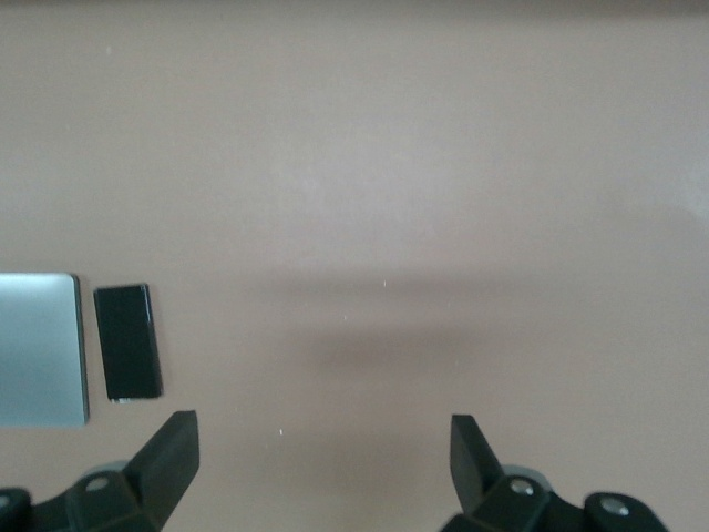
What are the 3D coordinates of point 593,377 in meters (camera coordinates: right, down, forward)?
(0.320, 0.149, 0.577)

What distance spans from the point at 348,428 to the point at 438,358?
0.157m

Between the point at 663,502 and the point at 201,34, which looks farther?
the point at 663,502

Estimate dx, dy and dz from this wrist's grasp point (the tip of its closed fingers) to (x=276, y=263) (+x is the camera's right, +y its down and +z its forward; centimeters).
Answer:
(-9.6, -6.6, 40.3)

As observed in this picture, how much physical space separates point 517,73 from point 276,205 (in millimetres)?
350

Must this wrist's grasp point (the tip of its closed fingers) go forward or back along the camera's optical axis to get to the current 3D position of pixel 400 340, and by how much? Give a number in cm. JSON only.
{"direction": "forward", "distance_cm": 41.1}

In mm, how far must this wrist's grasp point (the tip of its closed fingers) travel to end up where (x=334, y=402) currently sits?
440

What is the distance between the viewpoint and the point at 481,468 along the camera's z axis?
115mm

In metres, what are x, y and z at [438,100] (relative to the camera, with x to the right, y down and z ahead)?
(0.103, -0.213, 0.543)

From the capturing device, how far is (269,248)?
0.566 meters

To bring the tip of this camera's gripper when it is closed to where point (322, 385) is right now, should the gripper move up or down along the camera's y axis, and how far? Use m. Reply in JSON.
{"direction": "down", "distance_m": 0.100}

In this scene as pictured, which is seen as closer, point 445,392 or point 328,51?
point 328,51

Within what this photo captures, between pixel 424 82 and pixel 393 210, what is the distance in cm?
16.5

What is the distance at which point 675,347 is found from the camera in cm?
57.1

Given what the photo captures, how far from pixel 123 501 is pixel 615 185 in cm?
61.6

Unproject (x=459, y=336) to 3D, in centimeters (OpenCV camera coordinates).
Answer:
(13.6, 9.2, 57.3)

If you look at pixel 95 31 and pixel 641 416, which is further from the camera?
pixel 641 416

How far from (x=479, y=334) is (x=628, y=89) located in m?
0.365

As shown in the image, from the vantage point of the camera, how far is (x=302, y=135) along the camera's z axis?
550 millimetres

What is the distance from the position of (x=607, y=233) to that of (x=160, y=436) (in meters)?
0.585

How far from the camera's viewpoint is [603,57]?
53.4cm

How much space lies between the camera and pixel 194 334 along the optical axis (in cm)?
57.9

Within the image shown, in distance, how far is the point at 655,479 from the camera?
59.0cm

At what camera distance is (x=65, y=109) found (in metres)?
0.551

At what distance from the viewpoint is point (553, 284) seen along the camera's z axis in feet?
1.853
